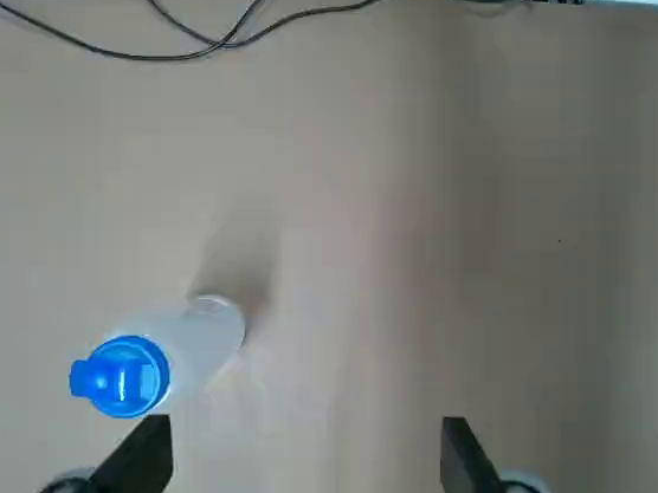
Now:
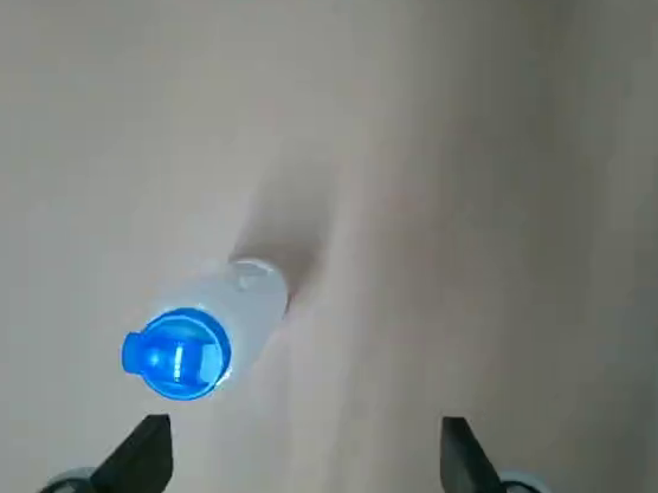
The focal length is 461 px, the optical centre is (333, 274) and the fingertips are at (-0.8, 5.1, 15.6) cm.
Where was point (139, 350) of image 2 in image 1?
[85, 375]
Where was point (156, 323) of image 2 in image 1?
[100, 350]
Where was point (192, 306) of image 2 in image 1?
[134, 334]
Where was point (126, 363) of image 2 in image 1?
[74, 388]
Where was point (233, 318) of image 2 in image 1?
[175, 343]
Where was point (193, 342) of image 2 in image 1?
[132, 365]
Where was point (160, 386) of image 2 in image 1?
[107, 406]
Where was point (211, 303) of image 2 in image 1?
[152, 331]
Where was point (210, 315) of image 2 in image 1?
[149, 340]
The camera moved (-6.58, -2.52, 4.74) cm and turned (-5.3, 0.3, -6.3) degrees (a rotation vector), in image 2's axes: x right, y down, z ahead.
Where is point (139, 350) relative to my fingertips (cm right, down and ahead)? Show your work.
Same point in image 1: (85, 375)
Lens distortion: small
With the camera's turn undone = (85, 375) rotated by (5.3, -0.3, 6.3) degrees = (78, 304)
Disparity in x = 78 - 139 = -61 px
Pixels from centre = 78 - 333 = -255 px
Depth = (focal length * move right - pixels from centre * move ahead) / disparity = (461 * (-6.58) - (-255) * 4.74) / (-61) = (-3033.38 - (-1208.7)) / (-61) = -1824.68 / (-61) = 29.9 cm
Right of the camera ~ -12.7 cm
Down from the camera ~ 4.9 cm
Offset = (right, down, depth) - fingertips = (-12.7, 4.9, 29.9) - (-0.8, 5.1, 15.6) = (-11.9, -0.2, 14.3) cm
Between the fingers? no
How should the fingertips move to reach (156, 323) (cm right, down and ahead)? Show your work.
Same point in image 1: (100, 350)
Lens distortion: small
With the camera's turn undone = (100, 350) rotated by (5.3, -0.3, 6.3) degrees = (94, 281)
Disparity in x = 94 - 156 = -62 px
Pixels from centre = 94 - 333 = -239 px
Depth = (focal length * move right - pixels from centre * move ahead) / disparity = (461 * (-6.58) - (-239) * 4.74) / (-62) = (-3033.38 - (-1132.86)) / (-62) = -1900.52 / (-62) = 30.7 cm
Right of the camera = (x - centre x) * depth / focal length = (156 - 333) * 30.7 / 461 = -11.8 cm
Down from the camera = (y - centre y) * depth / focal length = (323 - 274) * 30.7 / 461 = 3.3 cm
Offset = (right, down, depth) - fingertips = (-11.8, 3.3, 30.7) - (-0.8, 5.1, 15.6) = (-11.0, -1.8, 15.1) cm
Between the fingers? no
